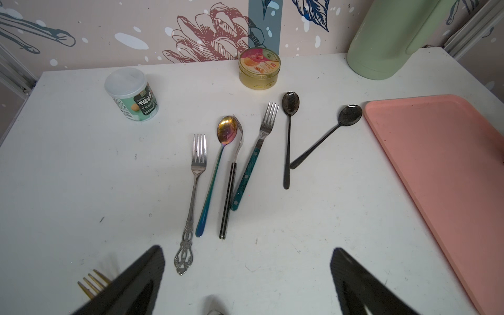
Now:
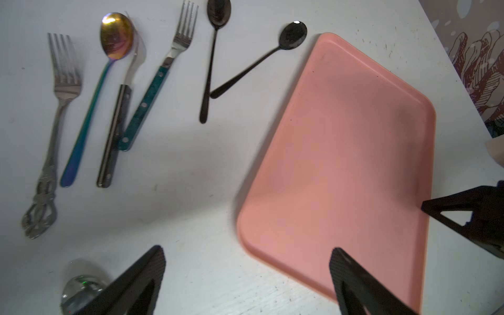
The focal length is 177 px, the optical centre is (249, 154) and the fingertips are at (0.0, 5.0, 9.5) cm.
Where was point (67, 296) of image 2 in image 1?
out of view
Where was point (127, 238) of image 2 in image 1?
[239, 282]
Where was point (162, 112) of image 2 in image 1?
[257, 181]
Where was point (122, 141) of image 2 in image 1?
[234, 204]
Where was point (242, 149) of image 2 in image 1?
[320, 210]
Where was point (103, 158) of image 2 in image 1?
[222, 216]
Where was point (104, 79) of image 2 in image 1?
[220, 158]
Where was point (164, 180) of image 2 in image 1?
[262, 236]
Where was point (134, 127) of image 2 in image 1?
[240, 193]
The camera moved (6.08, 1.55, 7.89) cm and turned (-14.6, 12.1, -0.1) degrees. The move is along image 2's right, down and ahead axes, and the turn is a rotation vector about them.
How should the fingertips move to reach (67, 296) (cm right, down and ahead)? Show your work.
Match in image 1: out of view, so can't triangulate
Depth ≈ 15.8 cm
Right of the camera ≈ -16.3 cm
Down from the camera ≈ 12.0 cm
Offset = (right, down, depth) - fingertips = (-16.3, 12.0, 15.8) - (0.0, 5.0, 9.5) = (-16.3, 7.0, 6.3) cm
If I closed now, would that point be between the fingertips? no
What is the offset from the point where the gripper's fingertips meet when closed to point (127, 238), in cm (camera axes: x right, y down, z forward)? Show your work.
Match in image 1: (239, 282)
Lens distortion: small
Corrected for the turn = (239, 282) rotated by (14.6, -12.1, 0.1) degrees = (204, 226)
Shift in x = 204 - 127 = 77 px
Pixels from centre = 204 - 249 = -45 px
Depth = (focal length · move right - pixels from centre · move ahead) / shift = (177 · 6.08 - (-45) · 7.89) / 77 = (1076.16 - (-355.05)) / 77 = 1431.21 / 77 = 18.6 cm
Right of the camera ≈ -12.8 cm
Down from the camera ≈ 8.4 cm
Offset = (right, down, depth) - fingertips = (-12.8, 8.4, 18.6) - (0.0, 5.0, 9.5) = (-12.8, 3.4, 9.1) cm
If I closed now, would that point be between the fingertips? no
